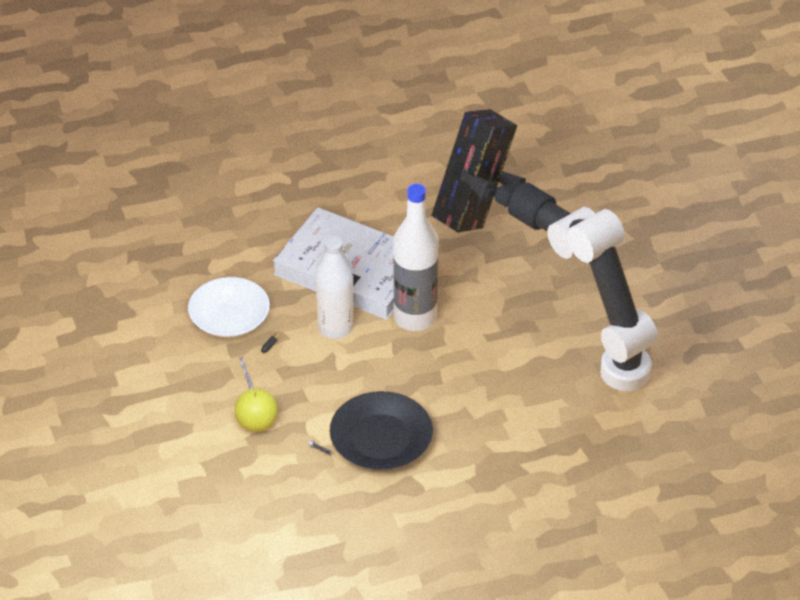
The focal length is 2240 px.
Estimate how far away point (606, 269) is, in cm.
370.9
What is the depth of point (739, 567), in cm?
355.3
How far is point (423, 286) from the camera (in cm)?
383.6
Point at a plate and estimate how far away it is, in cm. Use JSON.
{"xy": [381, 430], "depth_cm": 374.6}
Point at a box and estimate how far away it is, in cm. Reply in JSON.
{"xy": [478, 160], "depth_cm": 389.3}
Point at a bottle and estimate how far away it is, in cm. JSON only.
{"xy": [415, 266], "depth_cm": 379.8}
